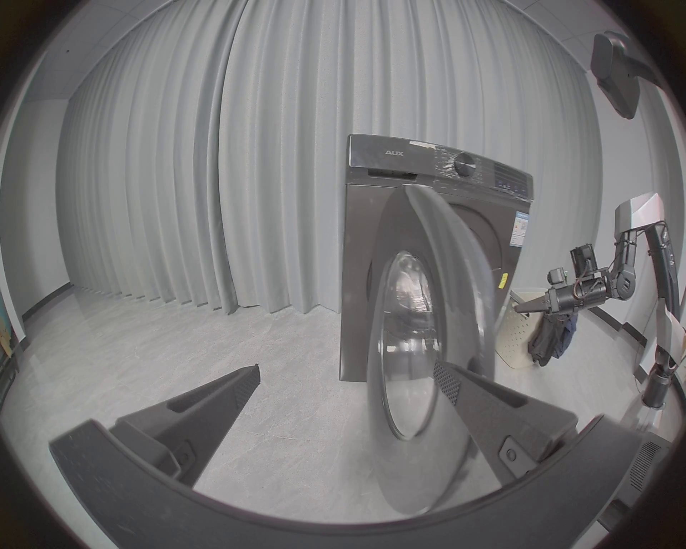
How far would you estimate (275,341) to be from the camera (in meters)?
0.905

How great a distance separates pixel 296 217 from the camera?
923 millimetres

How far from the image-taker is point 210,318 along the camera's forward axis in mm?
1022

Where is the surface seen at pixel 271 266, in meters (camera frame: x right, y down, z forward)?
(-0.410, -0.044, 1.033)

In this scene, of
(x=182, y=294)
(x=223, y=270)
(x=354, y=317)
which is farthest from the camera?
(x=182, y=294)

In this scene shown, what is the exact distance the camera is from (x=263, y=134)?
2.505 feet

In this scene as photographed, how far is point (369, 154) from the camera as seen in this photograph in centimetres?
38.3

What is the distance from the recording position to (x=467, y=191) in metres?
0.404

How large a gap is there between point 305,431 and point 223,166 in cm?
125.5

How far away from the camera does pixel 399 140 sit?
37.4 cm

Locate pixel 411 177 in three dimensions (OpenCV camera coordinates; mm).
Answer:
(166, -233, 404)

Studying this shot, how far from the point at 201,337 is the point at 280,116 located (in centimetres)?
126.5

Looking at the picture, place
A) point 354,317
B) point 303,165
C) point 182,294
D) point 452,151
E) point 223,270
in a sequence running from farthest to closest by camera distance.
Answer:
point 182,294 → point 223,270 → point 303,165 → point 354,317 → point 452,151

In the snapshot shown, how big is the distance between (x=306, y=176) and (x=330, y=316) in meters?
0.811

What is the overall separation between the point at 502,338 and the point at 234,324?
150.7cm

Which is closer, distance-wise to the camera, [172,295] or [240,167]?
[240,167]

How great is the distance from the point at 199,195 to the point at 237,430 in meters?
1.128

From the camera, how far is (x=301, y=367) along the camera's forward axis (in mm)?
759

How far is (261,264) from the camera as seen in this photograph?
1.010m

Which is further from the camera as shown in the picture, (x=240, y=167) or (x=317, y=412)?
(x=240, y=167)

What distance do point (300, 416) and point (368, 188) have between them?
0.744 meters

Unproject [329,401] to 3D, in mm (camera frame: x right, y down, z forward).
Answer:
(-49, 476, 610)

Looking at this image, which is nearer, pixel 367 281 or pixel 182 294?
pixel 367 281
